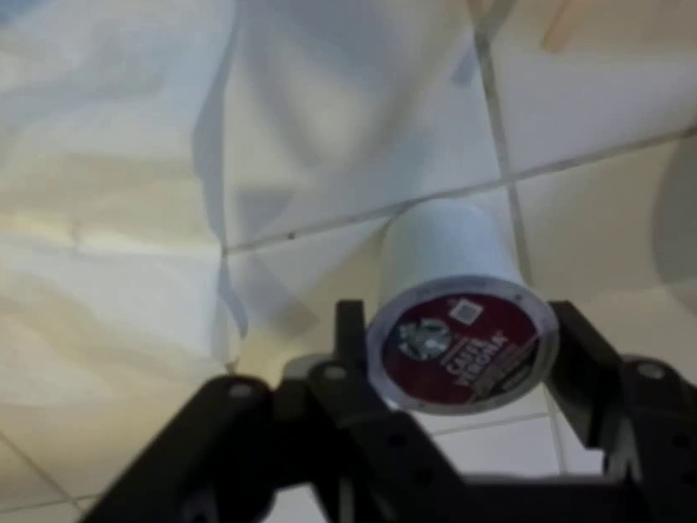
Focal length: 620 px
### Report the depth value at point (502, 78). I need it in mm.
160 mm

### In this picture, how far from the camera is point (552, 294) (mm)?
204 mm

### Between point (110, 200) and point (90, 152), which is further from where the shot was taken?
Point (110, 200)

### Tell me the distance from the viewpoint to point (187, 130). I need it in mm.
142 mm

### What's the distance from my viewpoint to point (327, 12) (mm)?
151 mm

### Give me the range from the camera to point (693, 161). I need it in mm.
172 mm

### Tell me the distance between point (327, 12) and point (693, 161). I need it in mm.
108 mm

